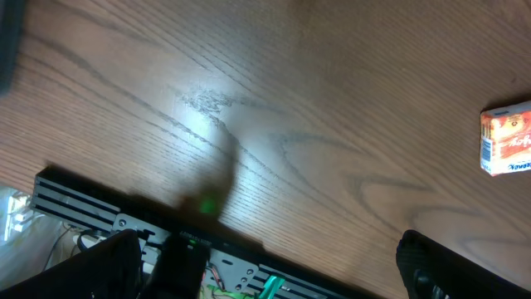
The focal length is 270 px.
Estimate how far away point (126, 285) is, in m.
0.09
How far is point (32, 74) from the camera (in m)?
0.28
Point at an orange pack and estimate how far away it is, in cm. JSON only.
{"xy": [506, 121], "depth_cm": 27.6}
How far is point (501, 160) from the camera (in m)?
0.29
